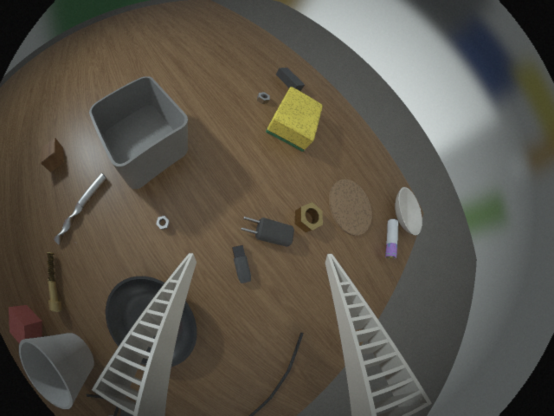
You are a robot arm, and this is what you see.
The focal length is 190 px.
Q: Is the bin at (139, 127) more in the foreground than the bowl at (132, 305)?
A: no
Q: Is point (409, 153) more in the foreground than point (93, 135)?
A: no
Q: Is the coaster at (350, 207) more in the foreground than the plug at (241, 264)?
A: no
Q: Is point (215, 81) more in the foreground than point (201, 211)?
A: no
Q: Is point (261, 60) more in the foreground than the nut at (160, 219)?
A: no
